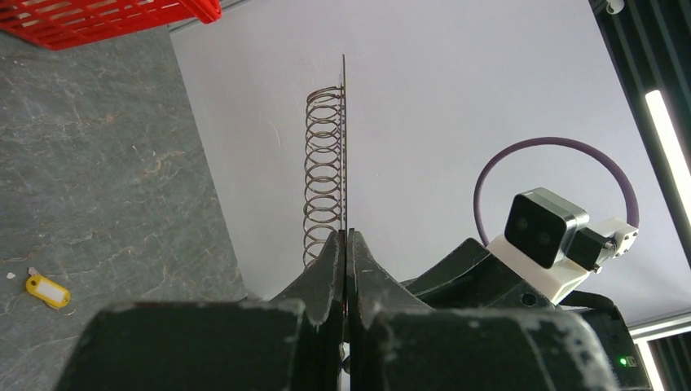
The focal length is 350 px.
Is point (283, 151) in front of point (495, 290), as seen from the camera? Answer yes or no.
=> no
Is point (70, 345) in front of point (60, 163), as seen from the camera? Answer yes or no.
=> yes
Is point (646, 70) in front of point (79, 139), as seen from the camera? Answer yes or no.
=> no
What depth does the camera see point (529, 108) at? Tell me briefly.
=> 78.4 centimetres, roughly.
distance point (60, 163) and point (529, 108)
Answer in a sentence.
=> My estimate is 85.6 centimetres.
